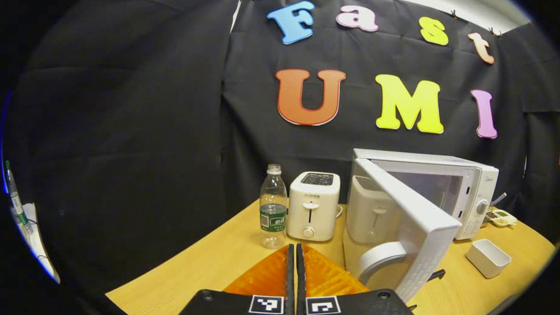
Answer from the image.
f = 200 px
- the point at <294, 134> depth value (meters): 0.81
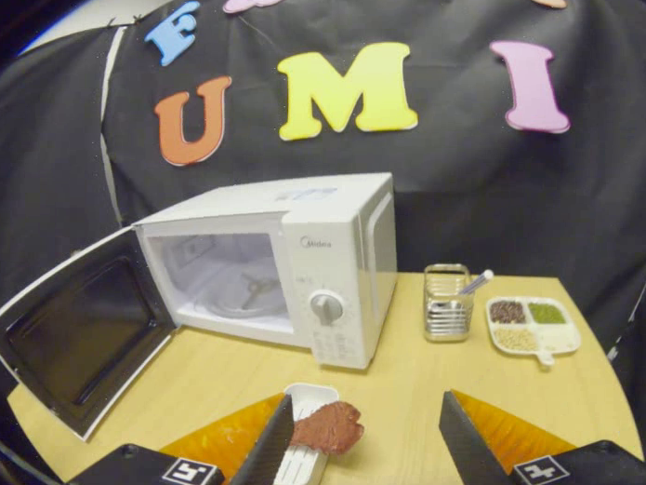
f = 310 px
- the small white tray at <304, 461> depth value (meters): 0.22
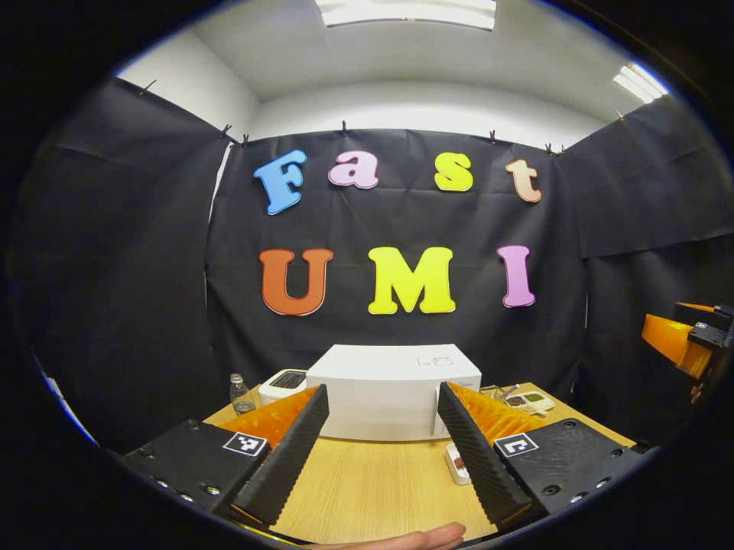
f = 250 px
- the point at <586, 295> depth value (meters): 0.80
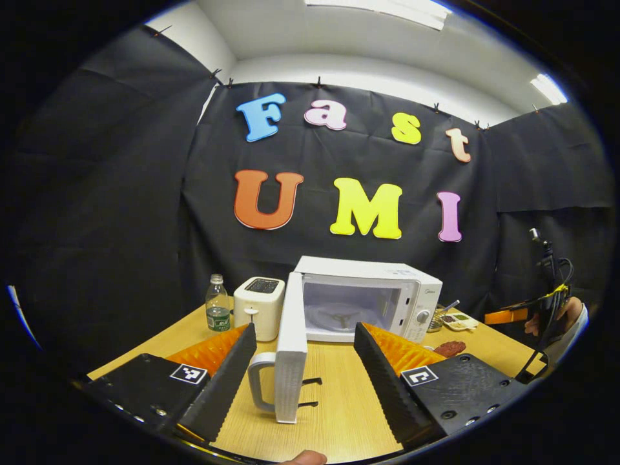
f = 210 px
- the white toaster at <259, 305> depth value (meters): 0.46
